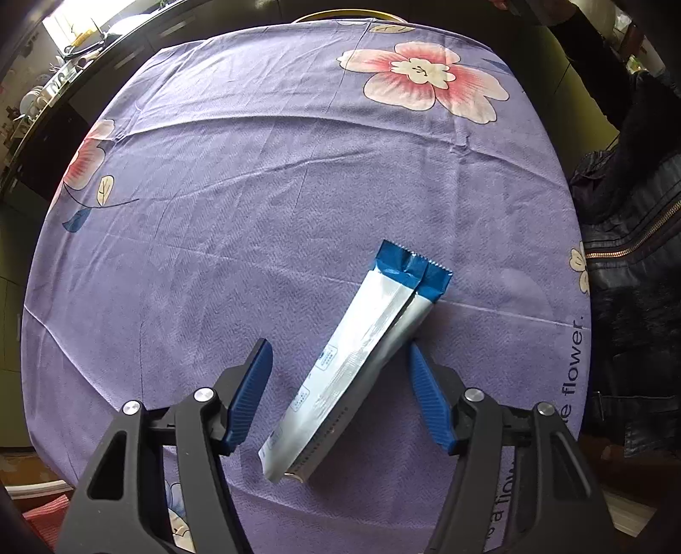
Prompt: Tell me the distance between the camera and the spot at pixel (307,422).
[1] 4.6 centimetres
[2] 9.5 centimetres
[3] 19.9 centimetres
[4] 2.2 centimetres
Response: 2

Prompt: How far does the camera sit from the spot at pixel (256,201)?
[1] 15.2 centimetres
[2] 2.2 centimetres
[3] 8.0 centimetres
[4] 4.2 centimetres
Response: 1

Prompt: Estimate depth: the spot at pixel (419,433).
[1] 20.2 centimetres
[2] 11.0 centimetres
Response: 2

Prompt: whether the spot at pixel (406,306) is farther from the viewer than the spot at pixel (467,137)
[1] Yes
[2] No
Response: 2

